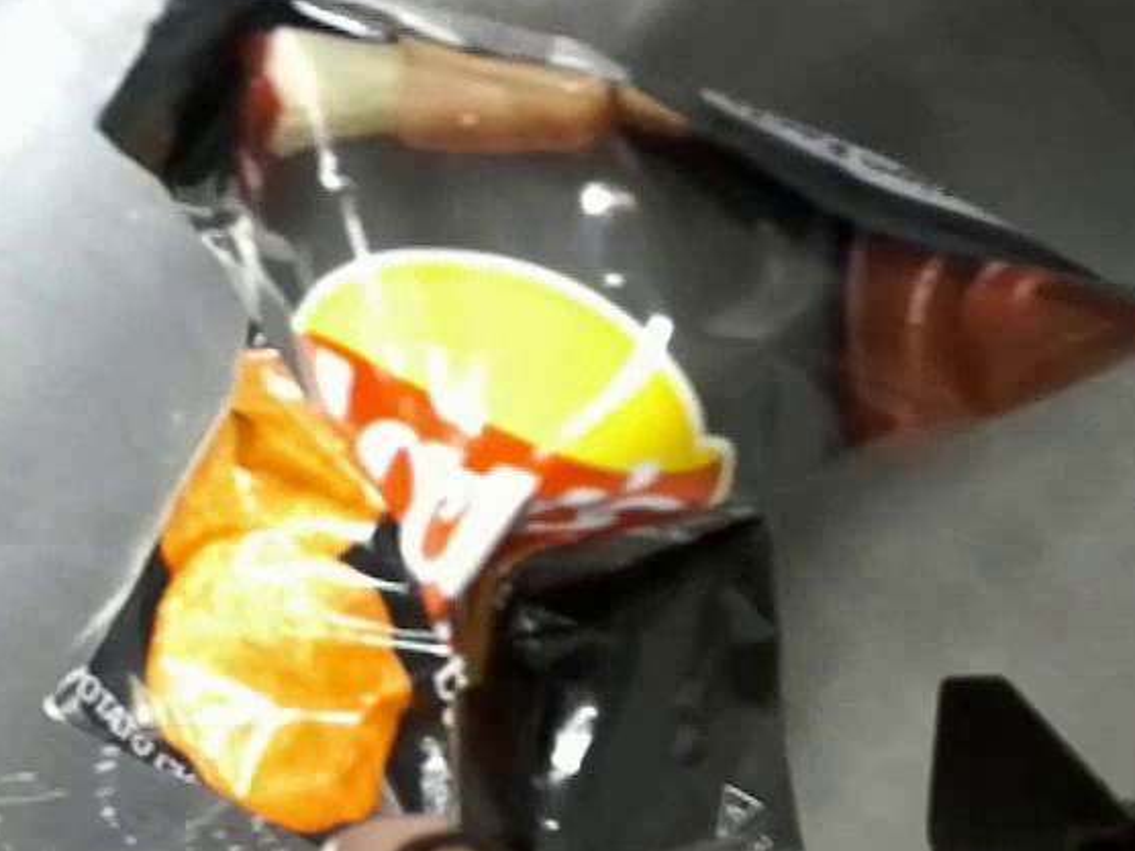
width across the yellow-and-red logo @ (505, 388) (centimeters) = 4
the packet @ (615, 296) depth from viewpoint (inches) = 6
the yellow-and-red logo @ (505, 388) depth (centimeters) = 16
